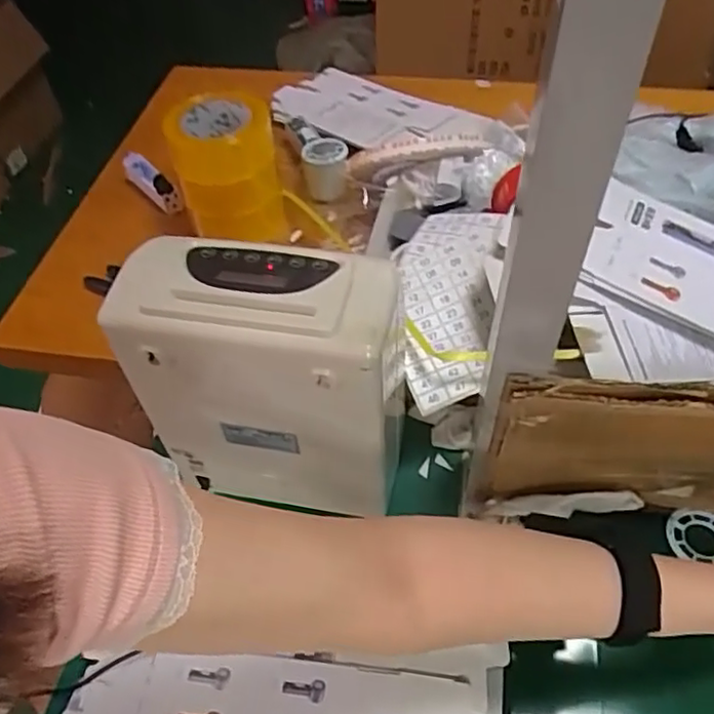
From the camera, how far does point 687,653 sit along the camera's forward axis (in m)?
0.583

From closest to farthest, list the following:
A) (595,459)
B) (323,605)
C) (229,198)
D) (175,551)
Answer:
1. (175,551)
2. (323,605)
3. (595,459)
4. (229,198)

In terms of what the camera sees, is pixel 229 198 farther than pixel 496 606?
Yes

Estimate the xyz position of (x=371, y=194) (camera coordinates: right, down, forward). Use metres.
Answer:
(0.016, -0.177, 0.720)

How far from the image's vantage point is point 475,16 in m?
1.426

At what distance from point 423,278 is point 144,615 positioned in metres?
0.424

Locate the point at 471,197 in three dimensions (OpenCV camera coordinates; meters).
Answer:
(0.120, -0.167, 0.692)

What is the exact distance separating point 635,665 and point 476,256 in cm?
39.5

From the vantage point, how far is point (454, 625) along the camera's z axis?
34.6cm

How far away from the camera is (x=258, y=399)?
18.06 inches

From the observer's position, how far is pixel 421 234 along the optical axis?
0.630m

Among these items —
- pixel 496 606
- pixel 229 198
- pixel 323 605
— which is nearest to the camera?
pixel 323 605

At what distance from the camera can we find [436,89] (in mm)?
987

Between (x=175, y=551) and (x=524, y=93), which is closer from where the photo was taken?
(x=175, y=551)

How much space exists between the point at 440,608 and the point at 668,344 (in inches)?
12.26

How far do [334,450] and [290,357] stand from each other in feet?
0.315

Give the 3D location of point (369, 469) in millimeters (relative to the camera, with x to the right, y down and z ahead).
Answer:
(9, 81, 476)

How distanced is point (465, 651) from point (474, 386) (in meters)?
0.204

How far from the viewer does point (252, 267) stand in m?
0.442

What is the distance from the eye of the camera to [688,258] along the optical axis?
22.26 inches

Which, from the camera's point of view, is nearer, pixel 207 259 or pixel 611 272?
pixel 207 259

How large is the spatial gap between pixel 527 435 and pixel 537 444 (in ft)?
0.045

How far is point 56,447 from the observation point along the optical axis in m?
0.216
